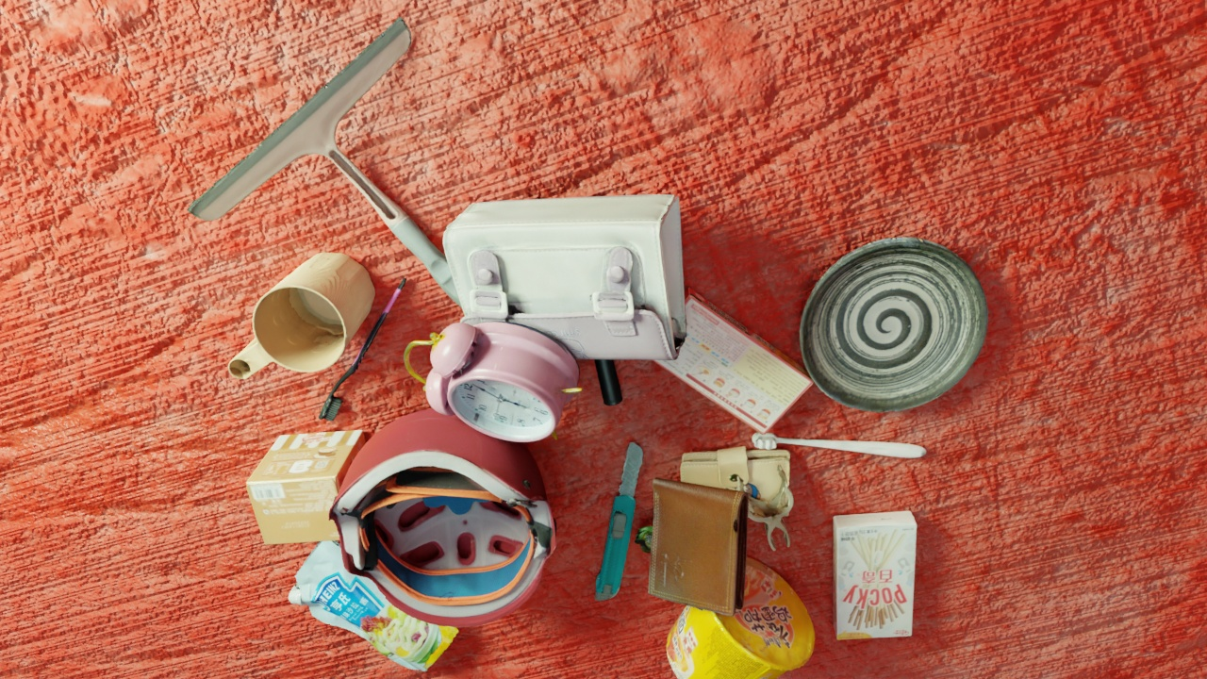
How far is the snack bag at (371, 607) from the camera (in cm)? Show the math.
Opposite edges: (302, 564), (436, 660)
True size ≈ 19.0 cm
Size in the image = √((436 - 302)² + (660 - 564)²) = 165 px
Focal length ≈ 870 px
Distance from the camera = focal length × true size / size in the image = 870 × 19.0 / 165 = 100.2 cm
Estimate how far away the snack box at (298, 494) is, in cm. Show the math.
Opposite edges: (360, 430), (264, 543)
True size ≈ 15.3 cm
Size in the image = √((360 - 264)² + (543 - 430)²) = 148 px
Distance from the camera = focal length × true size / size in the image = 870 × 15.3 / 148 = 89.9 cm
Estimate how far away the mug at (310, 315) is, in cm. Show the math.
Opposite edges: (325, 252), (242, 379)
True size ≈ 14.2 cm
Size in the image = √((325 - 242)² + (379 - 252)²) = 152 px
Distance from the camera = focal length × true size / size in the image = 870 × 14.2 / 152 = 81.3 cm
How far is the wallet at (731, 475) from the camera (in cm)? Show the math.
Opposite edges: (679, 476), (789, 484)
True size ≈ 11.6 cm
Size in the image = √((789 - 679)² + (484 - 476)²) = 110 px
Distance from the camera = focal length × true size / size in the image = 870 × 11.6 / 110 = 91.7 cm
